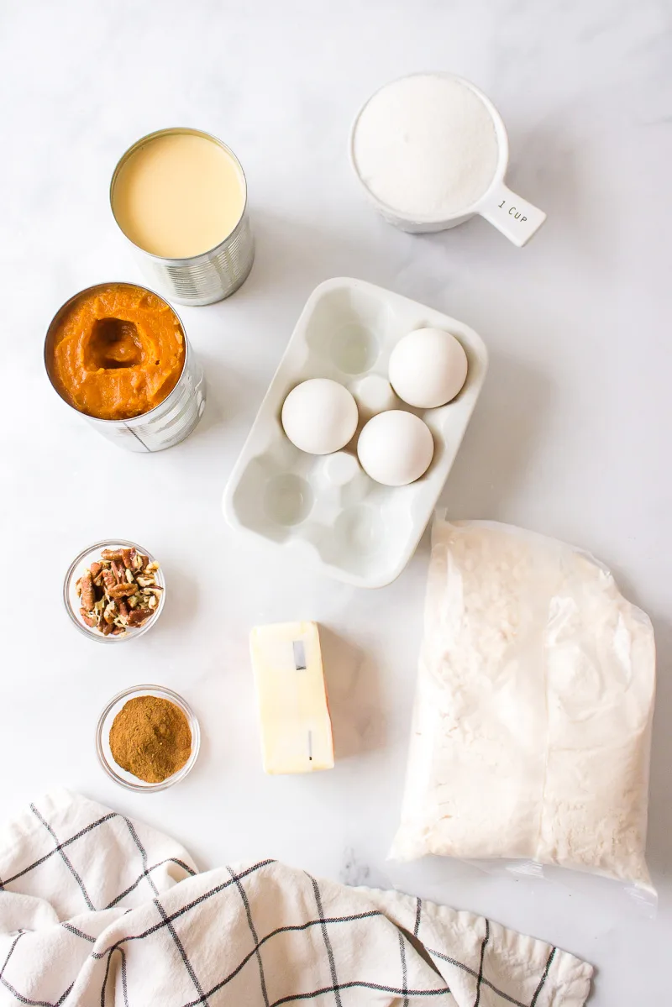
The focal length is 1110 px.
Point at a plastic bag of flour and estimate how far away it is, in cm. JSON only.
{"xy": [530, 708], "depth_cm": 63.4}
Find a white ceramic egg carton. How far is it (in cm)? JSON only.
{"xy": [338, 484], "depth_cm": 63.2}
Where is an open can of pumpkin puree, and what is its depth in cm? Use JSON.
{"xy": [125, 367], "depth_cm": 58.5}
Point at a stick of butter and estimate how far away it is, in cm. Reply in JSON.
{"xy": [292, 697], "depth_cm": 63.5}
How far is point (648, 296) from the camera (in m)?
0.682
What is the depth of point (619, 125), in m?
0.684
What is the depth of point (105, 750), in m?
0.656
